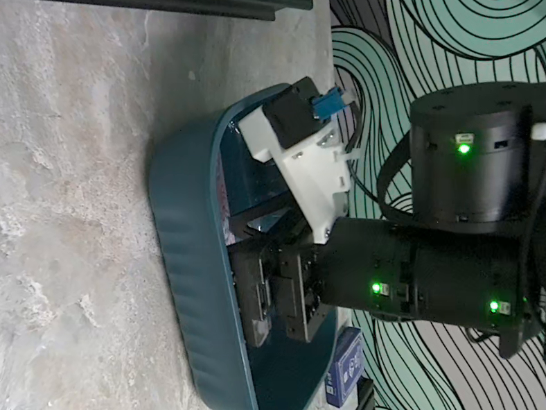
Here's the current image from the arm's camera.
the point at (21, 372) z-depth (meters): 0.23
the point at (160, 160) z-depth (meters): 0.32
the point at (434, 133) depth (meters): 0.27
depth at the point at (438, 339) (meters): 0.74
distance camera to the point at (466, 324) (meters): 0.30
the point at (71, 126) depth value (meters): 0.26
